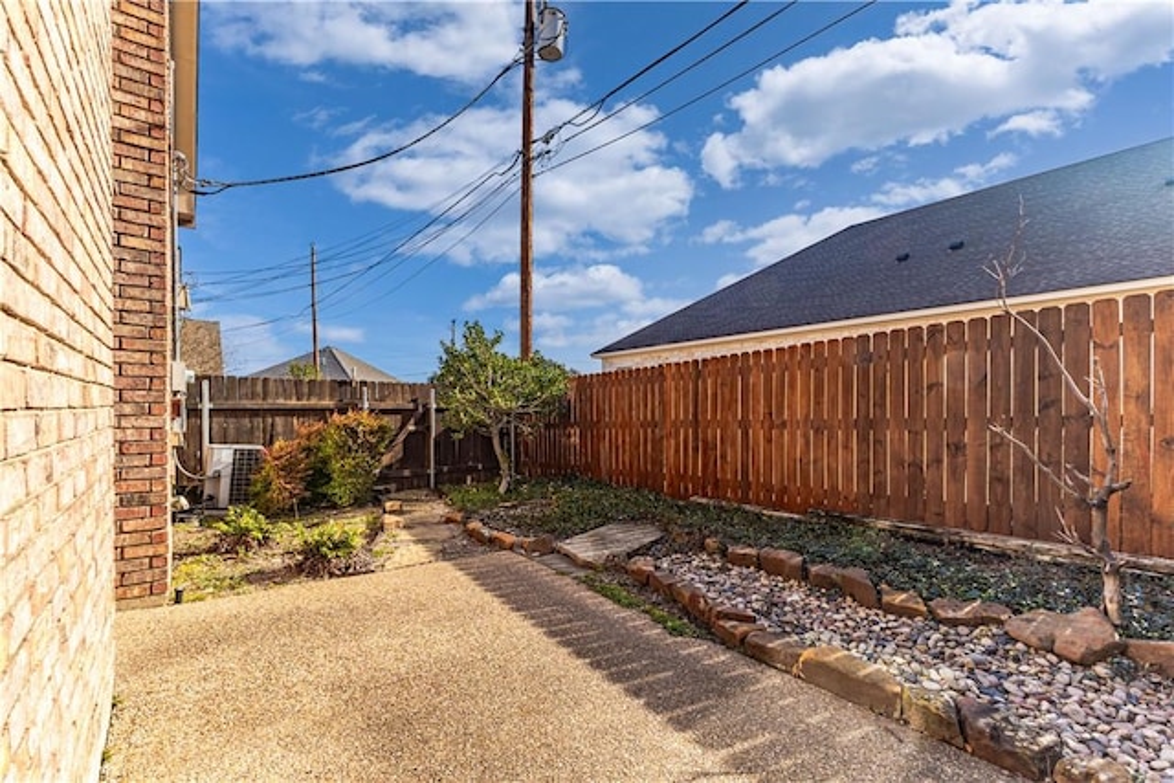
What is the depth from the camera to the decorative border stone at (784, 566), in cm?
410.5
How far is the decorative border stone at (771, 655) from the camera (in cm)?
301.4
